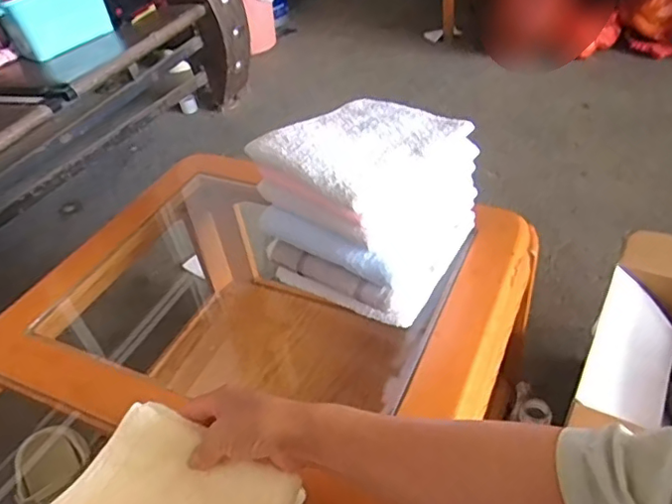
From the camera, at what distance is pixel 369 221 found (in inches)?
21.08

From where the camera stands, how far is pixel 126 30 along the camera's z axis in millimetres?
1572

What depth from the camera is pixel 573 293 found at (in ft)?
3.613

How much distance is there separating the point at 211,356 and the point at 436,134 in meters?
0.619

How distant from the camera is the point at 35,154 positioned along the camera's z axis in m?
1.301

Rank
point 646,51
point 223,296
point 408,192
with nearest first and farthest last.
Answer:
point 408,192
point 223,296
point 646,51

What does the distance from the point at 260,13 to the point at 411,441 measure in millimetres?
2082

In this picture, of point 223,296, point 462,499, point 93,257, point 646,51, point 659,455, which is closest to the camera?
point 659,455

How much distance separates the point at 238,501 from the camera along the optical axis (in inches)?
17.65

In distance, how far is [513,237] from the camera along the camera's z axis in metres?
0.706

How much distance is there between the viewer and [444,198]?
0.621 m

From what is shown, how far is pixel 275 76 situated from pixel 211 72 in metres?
0.315

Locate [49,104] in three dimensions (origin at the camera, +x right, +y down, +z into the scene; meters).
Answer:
(-0.610, -0.314, 1.225)

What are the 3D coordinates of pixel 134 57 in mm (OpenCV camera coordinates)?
(-486, -471, 1385)

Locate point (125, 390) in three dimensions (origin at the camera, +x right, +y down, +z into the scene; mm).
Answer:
(-223, 147, 609)

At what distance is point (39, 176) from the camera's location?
52.57 inches

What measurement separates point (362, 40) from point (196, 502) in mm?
1842

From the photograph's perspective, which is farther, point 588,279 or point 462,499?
point 588,279

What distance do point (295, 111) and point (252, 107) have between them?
151 mm

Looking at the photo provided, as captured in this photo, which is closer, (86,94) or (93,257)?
(93,257)

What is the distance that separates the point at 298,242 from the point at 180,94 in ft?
4.308

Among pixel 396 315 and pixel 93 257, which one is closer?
pixel 396 315

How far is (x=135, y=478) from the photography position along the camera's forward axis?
0.466 meters
